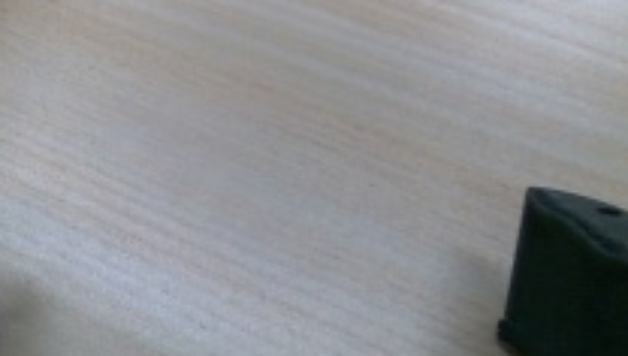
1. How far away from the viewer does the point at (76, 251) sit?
Close to 105 mm.
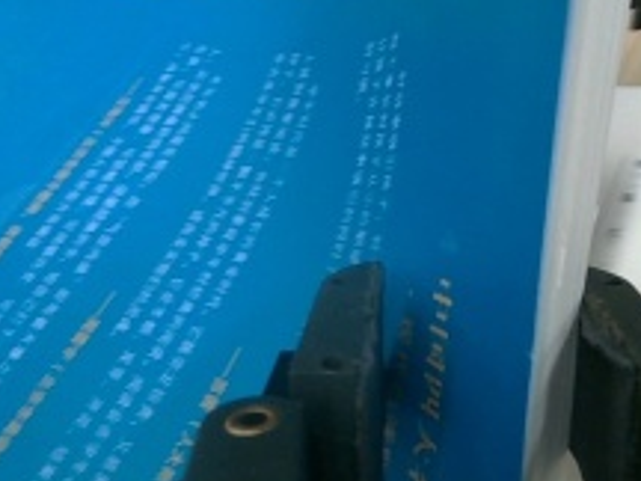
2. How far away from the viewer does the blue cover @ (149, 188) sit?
Close to 233 mm.
